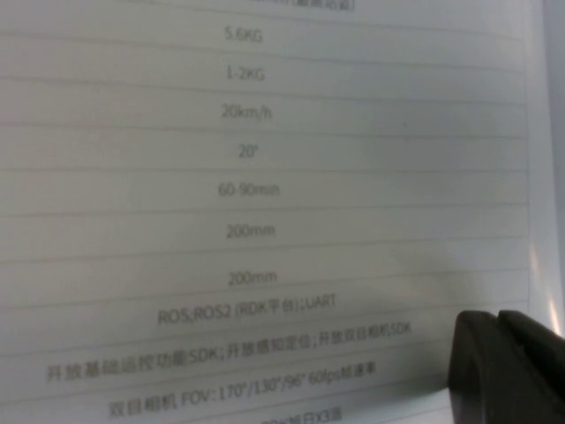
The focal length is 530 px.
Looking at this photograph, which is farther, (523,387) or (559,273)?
(559,273)

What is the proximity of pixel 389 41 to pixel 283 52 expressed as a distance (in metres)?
0.03

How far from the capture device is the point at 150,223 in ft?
0.34

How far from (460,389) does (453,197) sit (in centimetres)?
4.5

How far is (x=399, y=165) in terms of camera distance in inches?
4.78

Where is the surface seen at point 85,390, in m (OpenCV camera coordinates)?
(-0.036, 0.032, 0.099)

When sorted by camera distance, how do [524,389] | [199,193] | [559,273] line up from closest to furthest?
[524,389]
[199,193]
[559,273]

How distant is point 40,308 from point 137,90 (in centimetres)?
4.5

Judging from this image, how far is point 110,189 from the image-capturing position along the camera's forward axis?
10.1 centimetres

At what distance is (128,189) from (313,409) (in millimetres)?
59

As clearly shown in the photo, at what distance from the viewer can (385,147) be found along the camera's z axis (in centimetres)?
12.1

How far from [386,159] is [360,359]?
45 millimetres

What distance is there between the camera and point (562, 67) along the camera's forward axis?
0.455ft

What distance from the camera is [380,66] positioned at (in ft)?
0.40

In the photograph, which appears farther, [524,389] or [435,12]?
[435,12]

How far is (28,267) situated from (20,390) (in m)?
0.02

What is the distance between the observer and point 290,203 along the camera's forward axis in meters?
0.11

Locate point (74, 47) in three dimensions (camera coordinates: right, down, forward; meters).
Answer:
(-0.038, -0.032, 0.101)

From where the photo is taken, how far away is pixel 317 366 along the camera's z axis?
0.369 feet

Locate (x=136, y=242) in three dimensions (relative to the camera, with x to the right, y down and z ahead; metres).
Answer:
(-0.027, 0.005, 0.102)

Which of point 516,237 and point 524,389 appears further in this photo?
point 516,237

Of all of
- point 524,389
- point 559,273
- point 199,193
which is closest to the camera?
point 524,389

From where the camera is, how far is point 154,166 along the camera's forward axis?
10.4 cm
